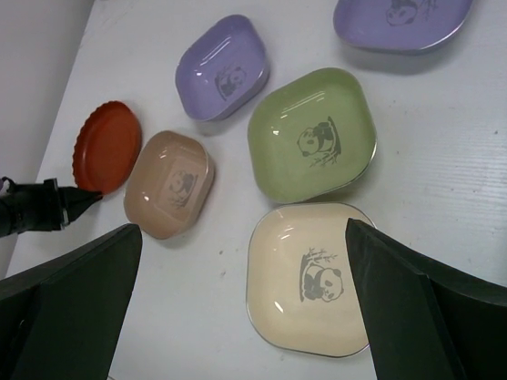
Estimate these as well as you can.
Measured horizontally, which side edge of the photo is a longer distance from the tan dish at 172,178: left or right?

right

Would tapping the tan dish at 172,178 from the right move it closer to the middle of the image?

no

